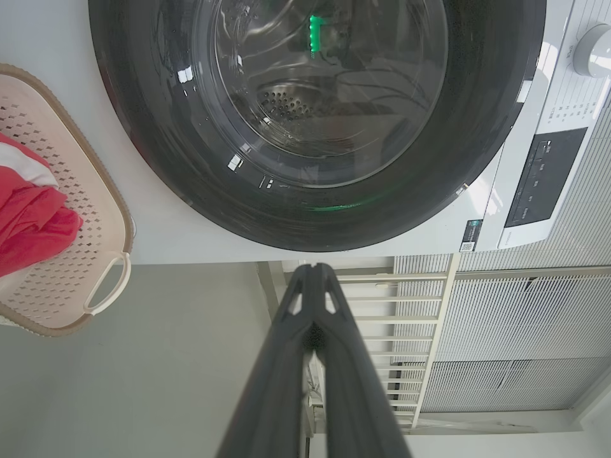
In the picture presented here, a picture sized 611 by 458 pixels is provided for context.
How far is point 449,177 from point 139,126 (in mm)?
394

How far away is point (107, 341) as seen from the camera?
2.060 feet

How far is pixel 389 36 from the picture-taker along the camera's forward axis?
1.175 feet

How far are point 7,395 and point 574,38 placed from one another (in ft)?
2.83

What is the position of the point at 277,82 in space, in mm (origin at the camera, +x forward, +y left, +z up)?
(415, 37, 198)

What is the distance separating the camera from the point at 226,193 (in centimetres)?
42.9

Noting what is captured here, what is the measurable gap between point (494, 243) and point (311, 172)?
331 mm

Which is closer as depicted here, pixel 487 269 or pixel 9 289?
pixel 9 289

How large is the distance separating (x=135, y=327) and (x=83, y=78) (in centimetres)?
54.5

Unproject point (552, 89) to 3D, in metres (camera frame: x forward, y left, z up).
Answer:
(0.369, -0.310, 0.175)

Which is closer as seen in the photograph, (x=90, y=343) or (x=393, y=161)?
(x=393, y=161)

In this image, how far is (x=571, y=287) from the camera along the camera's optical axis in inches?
62.30

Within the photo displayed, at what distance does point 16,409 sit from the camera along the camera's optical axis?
1.420 ft

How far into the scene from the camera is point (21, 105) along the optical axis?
362mm

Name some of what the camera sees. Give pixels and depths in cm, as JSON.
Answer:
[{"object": "dark flat panel", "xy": [544, 175], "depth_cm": 44.3}, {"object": "round white knob", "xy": [601, 49], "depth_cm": 33.2}]

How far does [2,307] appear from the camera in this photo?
0.980ft

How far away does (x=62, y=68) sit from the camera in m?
0.38

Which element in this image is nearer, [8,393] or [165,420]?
[8,393]
